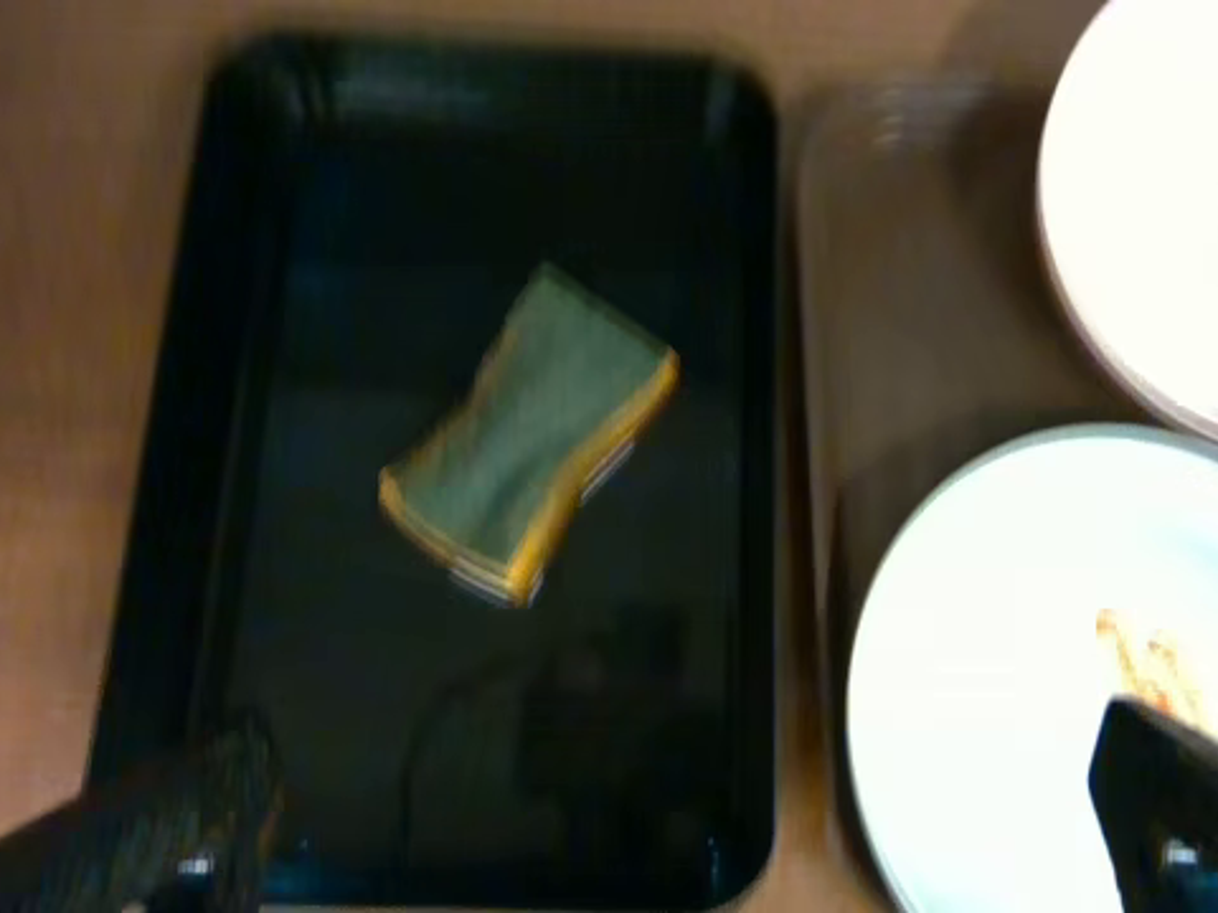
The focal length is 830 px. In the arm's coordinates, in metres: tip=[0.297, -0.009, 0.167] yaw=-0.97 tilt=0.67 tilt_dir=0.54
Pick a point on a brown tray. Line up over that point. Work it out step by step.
Brown tray: pixel (947, 363)
Where the gripper would land: (663, 674)
Error right in the image ≈ 0.101 m
Error up in the image ≈ 0.109 m
Image right, in the arm's axes = (cos(yaw), sin(yaw)) = (cos(-0.97), sin(-0.97)) = (0.565, -0.825)
Image up, in the arm's axes = (-sin(yaw), cos(yaw)) = (0.825, 0.565)
Move = error right · image right + error up · image up = 0.101 · (0.565, -0.825) + 0.109 · (0.825, 0.565) = (0.147, -0.022) m
Target = tip + move = (0.297, -0.009) + (0.147, -0.022) = (0.444, -0.031) m
Length of the move = √(0.147² + (-0.022)²) = 0.149 m
Lined up already (within 0.02 m)? 0.149 ≥ 0.02, so no
